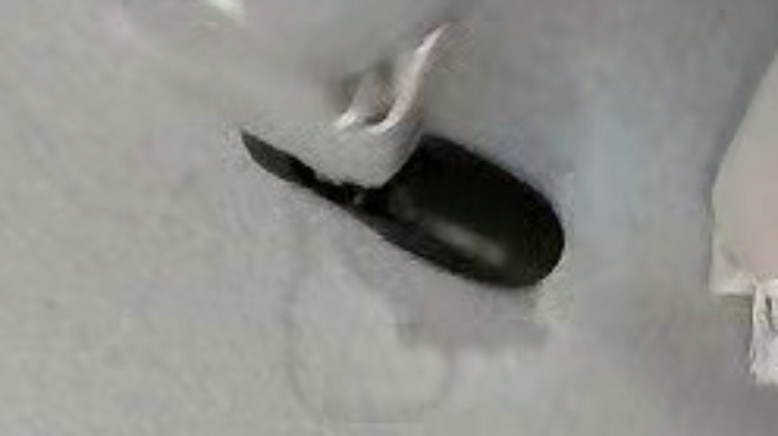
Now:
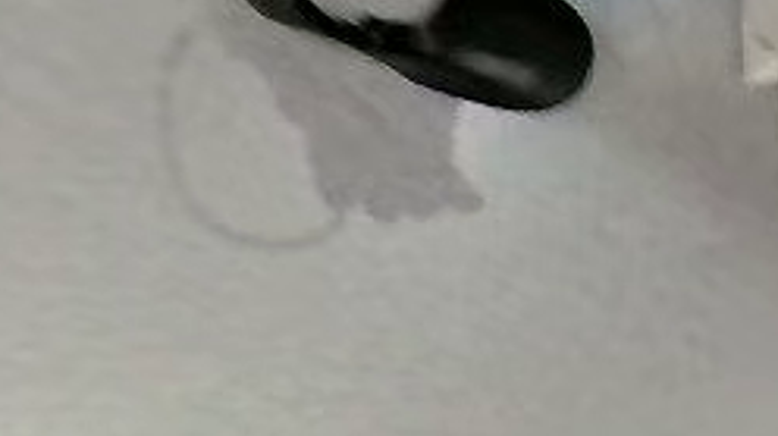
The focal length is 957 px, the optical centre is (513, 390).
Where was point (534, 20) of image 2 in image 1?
[518, 207]
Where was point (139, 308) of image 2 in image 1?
[98, 417]
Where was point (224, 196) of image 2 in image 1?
[200, 323]
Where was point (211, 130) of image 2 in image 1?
[200, 261]
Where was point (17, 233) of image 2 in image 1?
out of view
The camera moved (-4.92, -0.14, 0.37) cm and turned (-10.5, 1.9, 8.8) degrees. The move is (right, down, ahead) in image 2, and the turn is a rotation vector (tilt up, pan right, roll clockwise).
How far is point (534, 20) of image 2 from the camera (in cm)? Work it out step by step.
Match in image 1: (518, 207)
Lens distortion: small
With the camera's turn undone = (518, 207) rotated by (10.5, -1.9, -8.8) degrees = (442, 21)
Parallax in x = 442 - 534 = -92 px
Pixels from centre = 442 - 513 = -71 px
Depth = (focal length * move right - pixels from centre * move ahead) / parallax = (957 * (-4.92) - (-71) * 0.37) / (-92) = (-4708.44 - (-26.27)) / (-92) = -4682.17 / (-92) = 50.9 cm
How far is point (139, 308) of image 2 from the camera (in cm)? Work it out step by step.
Match in image 1: (98, 417)
Lens distortion: small
With the camera's turn undone = (98, 417) rotated by (10.5, -1.9, -8.8) degrees = (53, 308)
Parallax in x = 53 - 139 = -86 px
Pixels from centre = 53 - 513 = -460 px
Depth = (focal length * move right - pixels from centre * move ahead) / parallax = (957 * (-4.92) - (-460) * 0.37) / (-86) = (-4708.44 - (-170.2)) / (-86) = -4538.24 / (-86) = 52.8 cm
